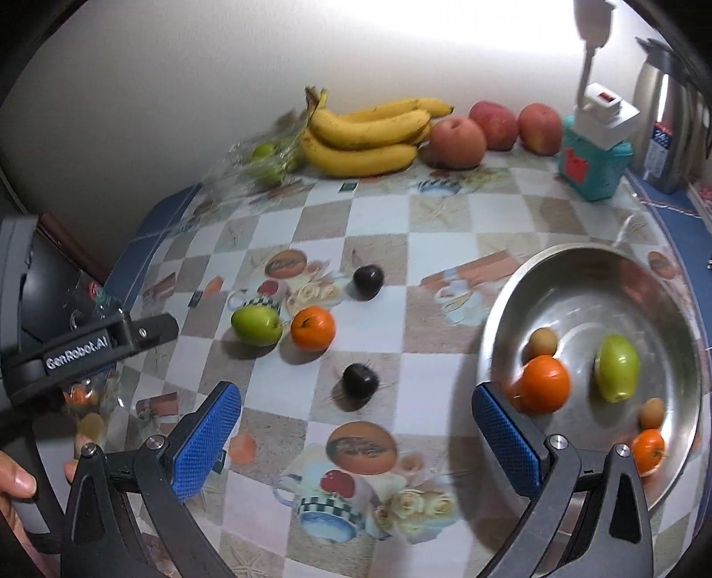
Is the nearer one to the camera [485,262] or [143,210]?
[485,262]

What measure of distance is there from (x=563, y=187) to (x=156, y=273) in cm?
62.1

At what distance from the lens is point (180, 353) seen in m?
0.275

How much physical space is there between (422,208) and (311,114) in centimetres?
22.5

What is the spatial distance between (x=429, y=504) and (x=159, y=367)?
1.082 feet

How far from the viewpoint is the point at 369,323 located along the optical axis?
229 mm

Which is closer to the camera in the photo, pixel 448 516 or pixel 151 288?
pixel 448 516

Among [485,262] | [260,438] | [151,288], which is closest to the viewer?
[260,438]

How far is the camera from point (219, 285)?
309mm

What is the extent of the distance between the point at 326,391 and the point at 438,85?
0.441 meters

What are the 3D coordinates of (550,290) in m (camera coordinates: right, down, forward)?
(0.161, -0.013, 0.183)

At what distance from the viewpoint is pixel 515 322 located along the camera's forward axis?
17.7 cm

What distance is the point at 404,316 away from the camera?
0.729 ft

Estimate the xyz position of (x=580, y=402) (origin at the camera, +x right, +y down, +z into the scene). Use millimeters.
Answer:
(170, 73, 144)

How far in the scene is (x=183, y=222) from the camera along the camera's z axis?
441 mm

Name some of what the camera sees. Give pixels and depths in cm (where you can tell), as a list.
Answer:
- table (445, 231): 25.3 cm
- steel bowl (534, 276): 17.6 cm
- dark cherry (361, 381): 18.5 cm
- green fruit (616, 368)

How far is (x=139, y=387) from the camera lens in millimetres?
269

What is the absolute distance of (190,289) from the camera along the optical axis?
0.325 m
